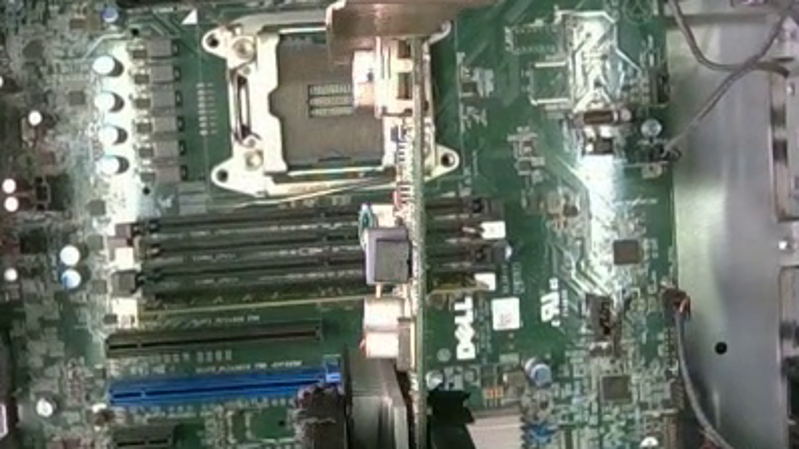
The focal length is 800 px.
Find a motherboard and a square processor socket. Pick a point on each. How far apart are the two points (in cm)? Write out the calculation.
Motherboard: pixel (192, 192), depth: about 32.9 cm
Square processor socket: pixel (304, 139), depth: about 32.7 cm
Offset in the image plane: about 5.2 cm
Depth offset = 32.9 - 32.7 = 0.2 cm
Total distance = sqrt(offset in the image plane^2 + depth offset^2) = sqrt(5.2^2 + 0.2^2) = 5.2 cm
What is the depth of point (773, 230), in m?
0.350
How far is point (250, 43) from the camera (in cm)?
32.5
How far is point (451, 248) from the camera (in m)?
0.330
